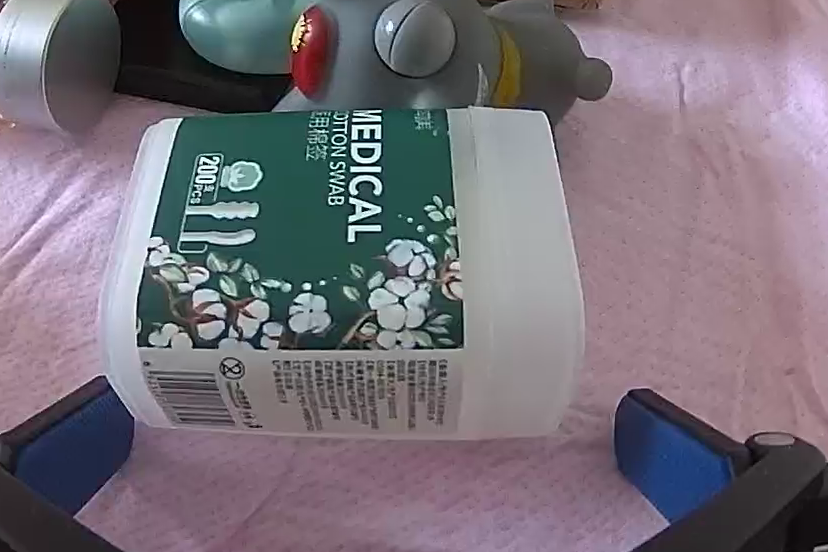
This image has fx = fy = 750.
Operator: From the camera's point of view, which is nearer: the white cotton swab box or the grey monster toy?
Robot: the white cotton swab box
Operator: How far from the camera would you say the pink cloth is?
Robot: about 19.8 centimeters
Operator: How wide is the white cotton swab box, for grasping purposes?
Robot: about 8.4 centimeters
